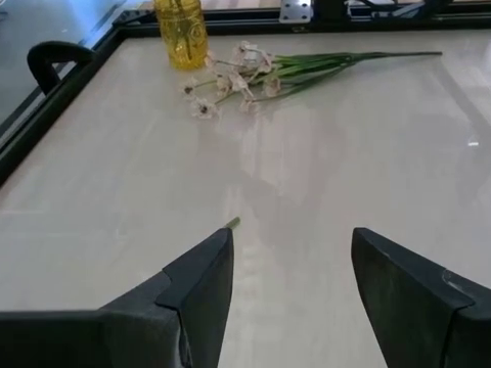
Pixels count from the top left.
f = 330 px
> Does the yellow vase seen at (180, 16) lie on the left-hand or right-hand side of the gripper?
left
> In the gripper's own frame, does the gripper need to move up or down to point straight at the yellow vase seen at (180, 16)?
up
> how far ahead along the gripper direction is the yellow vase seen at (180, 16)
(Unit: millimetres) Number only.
395
